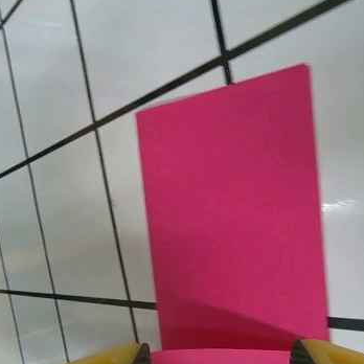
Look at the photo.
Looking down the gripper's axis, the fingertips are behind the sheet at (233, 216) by 7.8cm.
